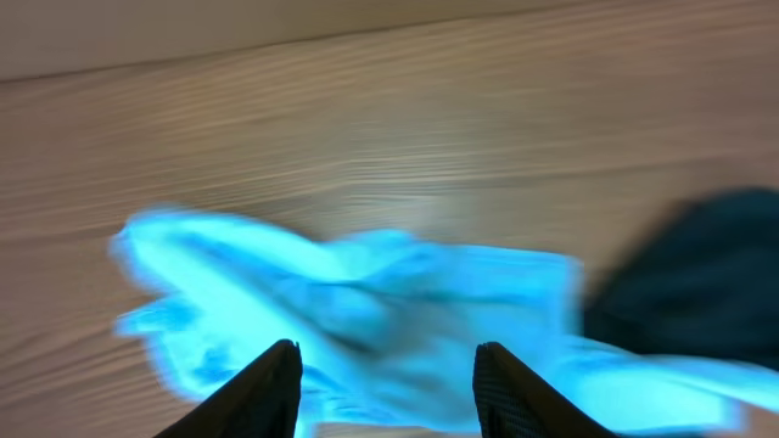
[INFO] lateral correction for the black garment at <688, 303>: right
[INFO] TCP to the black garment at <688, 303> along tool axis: 20.6 centimeters
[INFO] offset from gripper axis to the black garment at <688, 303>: right by 25.9 centimeters, down by 13.6 centimeters
